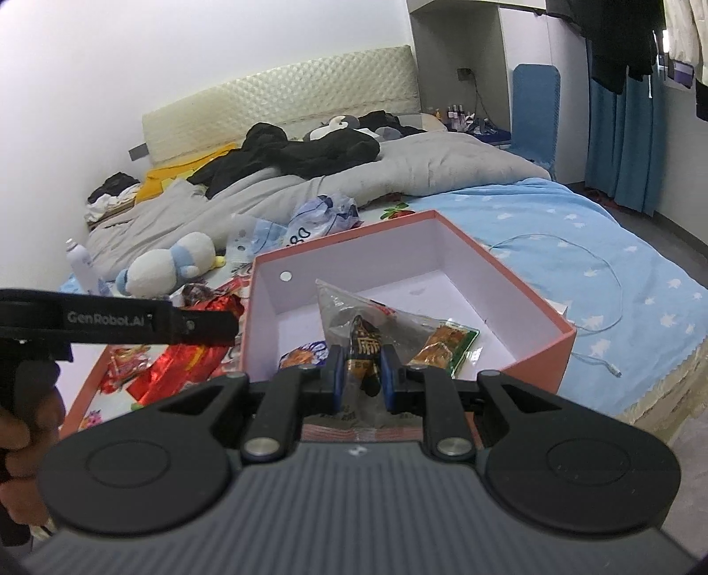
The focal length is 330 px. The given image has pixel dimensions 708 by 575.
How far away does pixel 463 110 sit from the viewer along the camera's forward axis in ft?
6.395

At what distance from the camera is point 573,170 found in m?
1.898

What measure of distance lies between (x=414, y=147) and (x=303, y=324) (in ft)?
2.500

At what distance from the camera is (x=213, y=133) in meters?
1.797

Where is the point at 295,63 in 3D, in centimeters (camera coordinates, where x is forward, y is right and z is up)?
(172.8, -40.0, 131.7)

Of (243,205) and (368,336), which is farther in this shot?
(243,205)

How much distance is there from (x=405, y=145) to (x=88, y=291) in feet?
3.481

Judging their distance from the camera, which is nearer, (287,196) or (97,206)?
(287,196)

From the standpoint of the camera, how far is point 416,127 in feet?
5.164

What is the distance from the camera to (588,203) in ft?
2.286

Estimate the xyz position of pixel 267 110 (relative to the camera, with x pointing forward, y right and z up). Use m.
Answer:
(1.807, -0.569, 1.013)

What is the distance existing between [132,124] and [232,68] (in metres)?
0.815

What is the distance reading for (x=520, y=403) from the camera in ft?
0.247

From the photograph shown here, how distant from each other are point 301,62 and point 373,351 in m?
2.077

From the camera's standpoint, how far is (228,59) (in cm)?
164.1

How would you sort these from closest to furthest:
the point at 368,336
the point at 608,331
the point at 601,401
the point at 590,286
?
the point at 368,336, the point at 601,401, the point at 608,331, the point at 590,286

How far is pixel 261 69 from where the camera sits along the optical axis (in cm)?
171.7

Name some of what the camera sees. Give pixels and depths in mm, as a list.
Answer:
- grey snack bag [355, 323]: 151 mm
